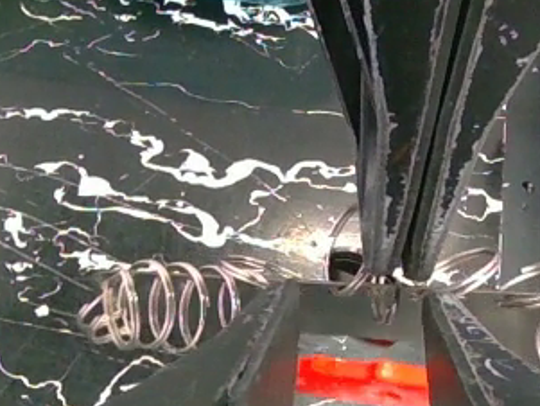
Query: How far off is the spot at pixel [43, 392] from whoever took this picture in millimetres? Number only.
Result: 377
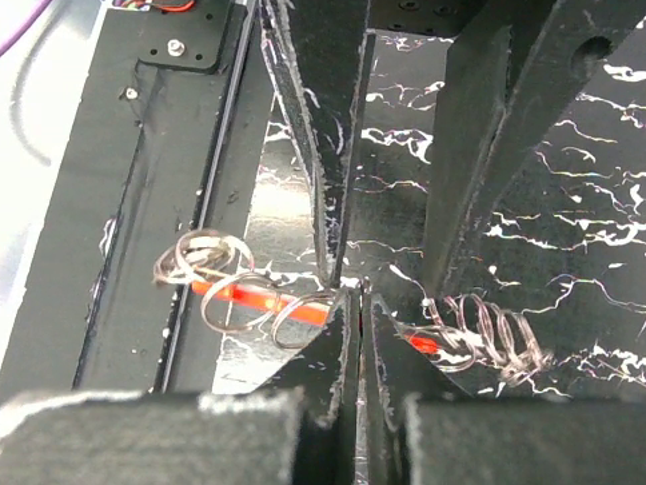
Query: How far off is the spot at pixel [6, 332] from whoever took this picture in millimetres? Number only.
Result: 418
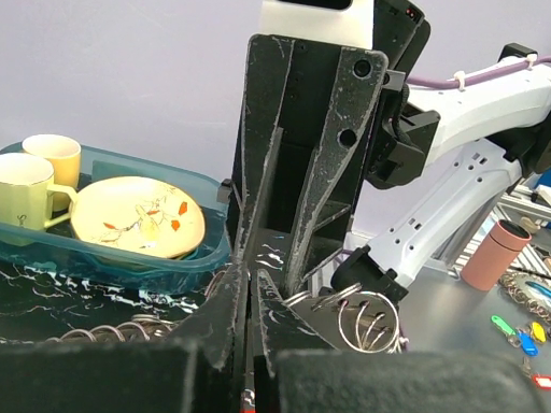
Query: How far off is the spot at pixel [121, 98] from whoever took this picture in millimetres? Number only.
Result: 767
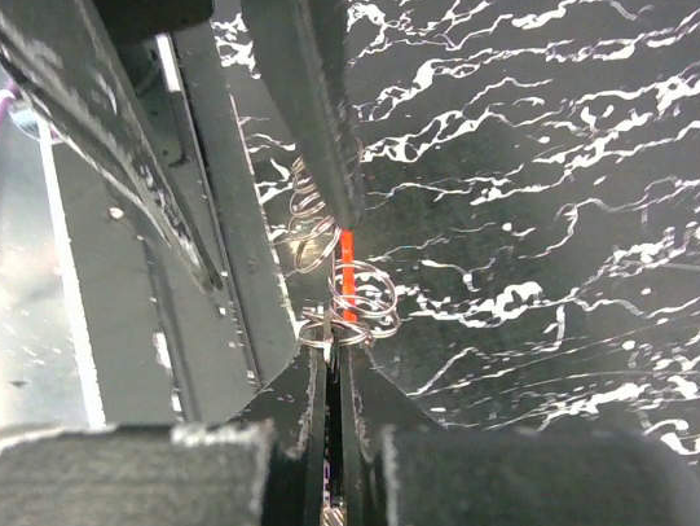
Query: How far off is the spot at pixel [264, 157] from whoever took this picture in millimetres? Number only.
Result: 442
